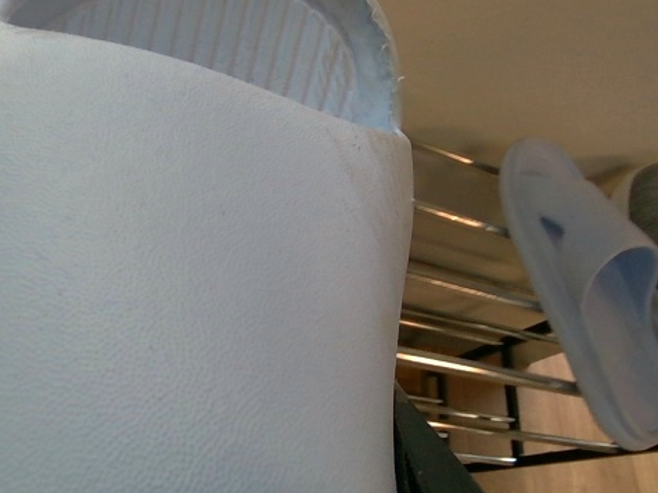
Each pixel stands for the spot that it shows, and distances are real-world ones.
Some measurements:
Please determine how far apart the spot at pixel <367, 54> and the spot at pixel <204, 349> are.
6.5 cm.
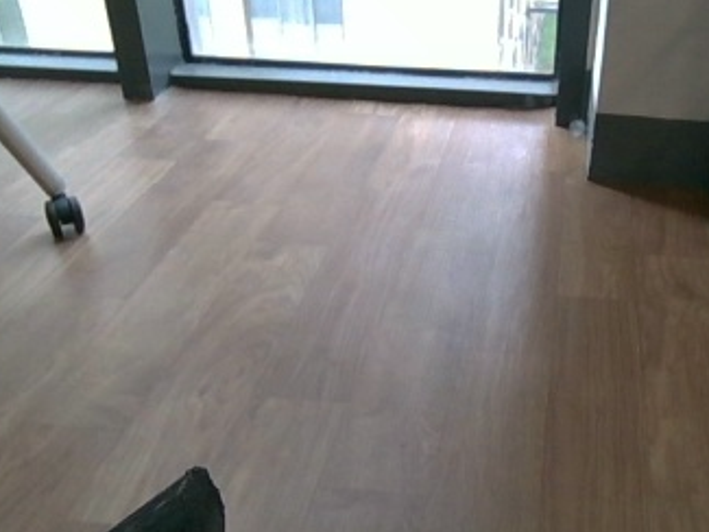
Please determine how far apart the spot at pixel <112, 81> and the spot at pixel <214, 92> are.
24.8 cm.
